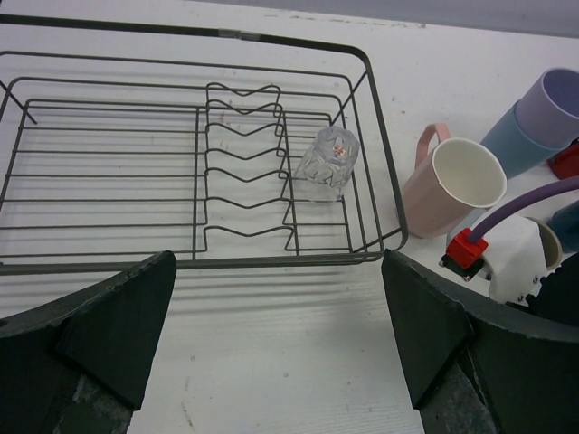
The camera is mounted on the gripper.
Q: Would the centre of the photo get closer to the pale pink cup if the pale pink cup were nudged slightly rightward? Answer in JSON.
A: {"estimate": "no"}
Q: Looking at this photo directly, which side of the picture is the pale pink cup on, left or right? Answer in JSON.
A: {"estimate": "right"}
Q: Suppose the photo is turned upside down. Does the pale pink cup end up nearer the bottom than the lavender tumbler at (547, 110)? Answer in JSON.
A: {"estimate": "no"}
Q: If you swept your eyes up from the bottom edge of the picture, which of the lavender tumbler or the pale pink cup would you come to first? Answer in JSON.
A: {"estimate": "the pale pink cup"}
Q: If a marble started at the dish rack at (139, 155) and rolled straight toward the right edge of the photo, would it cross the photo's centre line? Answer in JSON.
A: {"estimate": "yes"}
